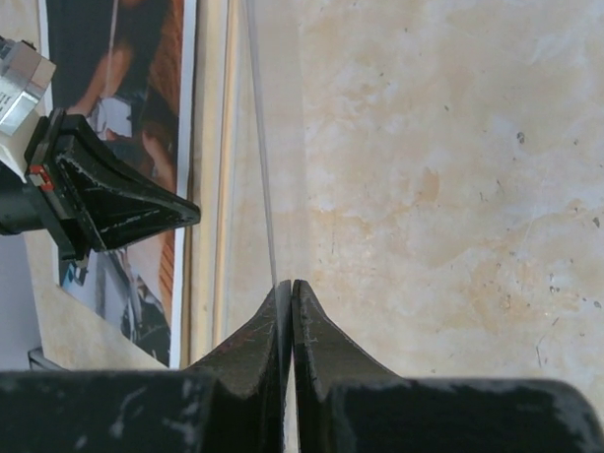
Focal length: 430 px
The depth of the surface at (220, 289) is 0.39 m.
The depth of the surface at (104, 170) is 0.31 m.
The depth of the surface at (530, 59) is 0.22 m.
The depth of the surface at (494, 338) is 0.25 m.
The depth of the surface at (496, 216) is 0.24 m.
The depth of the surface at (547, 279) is 0.23 m.
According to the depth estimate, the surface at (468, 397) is 0.03 m from the camera.
